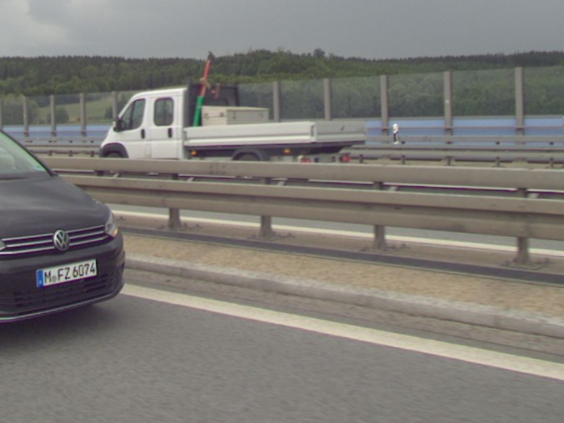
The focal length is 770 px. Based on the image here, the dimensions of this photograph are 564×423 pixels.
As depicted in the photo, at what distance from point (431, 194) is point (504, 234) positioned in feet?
2.22

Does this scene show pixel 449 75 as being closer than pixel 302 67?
No

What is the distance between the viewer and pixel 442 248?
7.86 meters

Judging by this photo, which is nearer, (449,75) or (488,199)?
(488,199)

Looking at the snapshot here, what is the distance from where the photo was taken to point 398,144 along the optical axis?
45.5 feet

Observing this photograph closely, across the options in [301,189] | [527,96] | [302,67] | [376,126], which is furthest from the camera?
[527,96]

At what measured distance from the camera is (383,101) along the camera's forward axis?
23560 millimetres

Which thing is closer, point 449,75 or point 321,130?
point 321,130

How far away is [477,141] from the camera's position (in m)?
14.7

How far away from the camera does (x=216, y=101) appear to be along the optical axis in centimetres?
1623

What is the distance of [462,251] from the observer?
25.8 ft

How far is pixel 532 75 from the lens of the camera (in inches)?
837

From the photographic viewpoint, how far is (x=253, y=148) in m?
15.7

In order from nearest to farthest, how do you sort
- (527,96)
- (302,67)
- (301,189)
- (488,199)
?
(488,199), (301,189), (302,67), (527,96)

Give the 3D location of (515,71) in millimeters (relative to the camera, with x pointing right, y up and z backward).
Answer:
(6290, 3716, -21260)

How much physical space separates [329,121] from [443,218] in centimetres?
842

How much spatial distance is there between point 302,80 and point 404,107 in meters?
2.52

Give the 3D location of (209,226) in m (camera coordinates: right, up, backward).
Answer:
(-0.91, -0.18, -9.80)

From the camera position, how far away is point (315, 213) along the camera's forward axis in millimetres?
7518

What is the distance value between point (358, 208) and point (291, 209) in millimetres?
706

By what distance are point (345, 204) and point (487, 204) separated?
53.7 inches

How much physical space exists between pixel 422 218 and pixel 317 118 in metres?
8.48

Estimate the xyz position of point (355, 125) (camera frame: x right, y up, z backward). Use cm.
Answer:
(150, 173, -1593)
